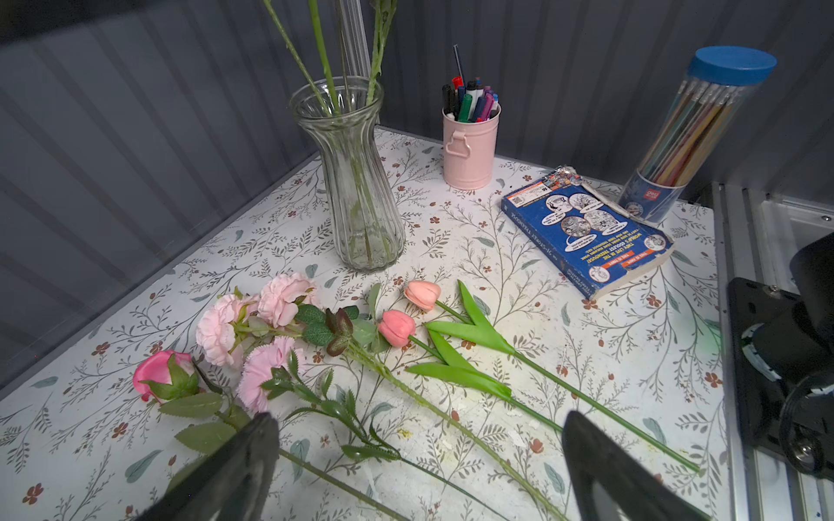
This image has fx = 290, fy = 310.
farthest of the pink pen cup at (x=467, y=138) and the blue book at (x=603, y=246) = the pink pen cup
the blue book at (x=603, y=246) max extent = 0.20 meters
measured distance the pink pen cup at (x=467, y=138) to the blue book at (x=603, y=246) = 0.24 meters
